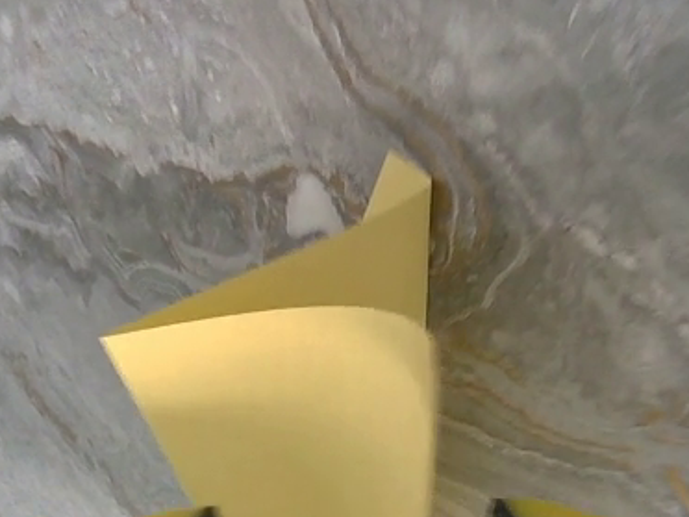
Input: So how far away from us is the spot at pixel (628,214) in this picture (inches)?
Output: 5.5 in.
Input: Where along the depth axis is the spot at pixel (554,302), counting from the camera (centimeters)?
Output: 15.3 cm.
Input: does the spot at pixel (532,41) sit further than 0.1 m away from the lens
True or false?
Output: True.
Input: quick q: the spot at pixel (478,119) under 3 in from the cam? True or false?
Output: False.
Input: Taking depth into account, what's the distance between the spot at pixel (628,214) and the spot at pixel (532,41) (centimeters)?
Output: 4.0 cm.
